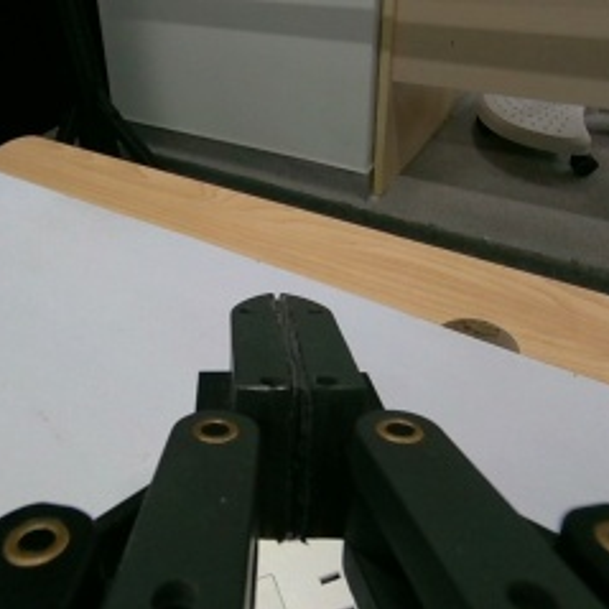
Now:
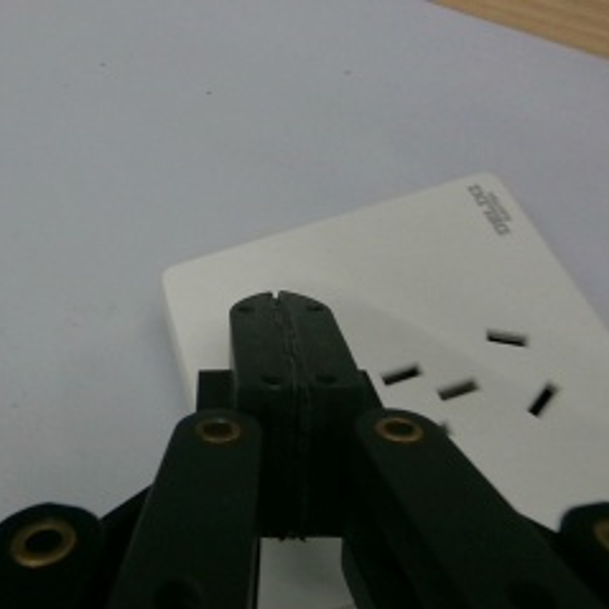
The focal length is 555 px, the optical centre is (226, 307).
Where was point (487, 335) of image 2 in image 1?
hidden
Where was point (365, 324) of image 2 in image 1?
hidden
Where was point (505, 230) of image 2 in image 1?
hidden
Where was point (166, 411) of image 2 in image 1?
hidden
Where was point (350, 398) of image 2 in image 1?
on the gripper
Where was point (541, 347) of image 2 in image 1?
hidden
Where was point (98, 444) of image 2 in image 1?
hidden
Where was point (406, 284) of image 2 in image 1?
hidden
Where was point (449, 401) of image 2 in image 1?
hidden
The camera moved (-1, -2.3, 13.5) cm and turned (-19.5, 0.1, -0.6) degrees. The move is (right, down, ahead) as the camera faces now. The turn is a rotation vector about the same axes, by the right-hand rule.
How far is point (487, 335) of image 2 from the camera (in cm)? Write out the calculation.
In image 1: hidden, so can't triangulate
Depth by eye ≈ 11.2 cm
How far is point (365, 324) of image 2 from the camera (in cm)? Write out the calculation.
In image 1: hidden, so can't triangulate
Depth by eye ≈ 11.5 cm
